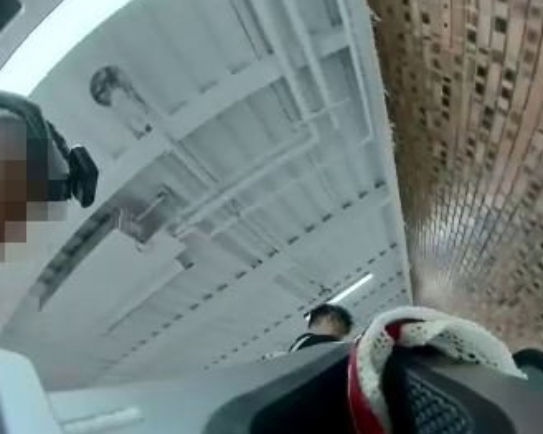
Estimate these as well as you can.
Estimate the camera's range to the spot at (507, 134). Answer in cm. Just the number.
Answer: 62.4
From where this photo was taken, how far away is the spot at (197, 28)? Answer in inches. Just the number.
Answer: 53.3
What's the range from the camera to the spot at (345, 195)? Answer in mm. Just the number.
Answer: 2697
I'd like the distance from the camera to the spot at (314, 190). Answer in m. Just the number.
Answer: 2.518
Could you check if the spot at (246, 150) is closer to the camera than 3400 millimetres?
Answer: yes
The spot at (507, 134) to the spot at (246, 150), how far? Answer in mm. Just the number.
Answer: 1729
